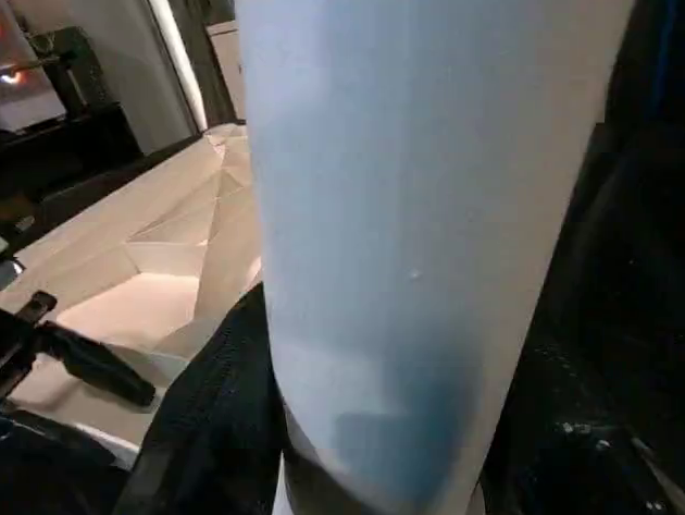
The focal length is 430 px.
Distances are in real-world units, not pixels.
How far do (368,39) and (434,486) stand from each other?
6.7cm

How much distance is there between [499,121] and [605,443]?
1.73 inches

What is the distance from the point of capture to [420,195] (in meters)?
0.048

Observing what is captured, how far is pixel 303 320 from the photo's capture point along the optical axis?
6.1cm

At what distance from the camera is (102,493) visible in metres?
0.216

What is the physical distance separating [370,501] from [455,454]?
0.055ft

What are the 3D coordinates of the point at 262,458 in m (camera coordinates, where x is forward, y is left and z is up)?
(0.069, 0.013, -0.033)

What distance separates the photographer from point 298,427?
7.2cm

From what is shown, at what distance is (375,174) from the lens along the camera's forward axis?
4.8 centimetres

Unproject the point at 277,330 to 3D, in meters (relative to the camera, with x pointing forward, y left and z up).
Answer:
(0.066, 0.010, -0.011)

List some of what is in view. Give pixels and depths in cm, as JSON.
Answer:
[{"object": "leg", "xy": [420, 213], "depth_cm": 4.9}]

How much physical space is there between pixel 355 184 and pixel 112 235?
1.438ft

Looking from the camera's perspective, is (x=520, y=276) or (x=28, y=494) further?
(x=28, y=494)

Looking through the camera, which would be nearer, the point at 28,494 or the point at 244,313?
the point at 244,313

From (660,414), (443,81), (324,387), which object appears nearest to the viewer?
(443,81)

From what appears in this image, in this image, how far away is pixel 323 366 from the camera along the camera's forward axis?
6.2cm

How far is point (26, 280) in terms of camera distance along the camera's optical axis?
0.364m

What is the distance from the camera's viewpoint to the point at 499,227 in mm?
51
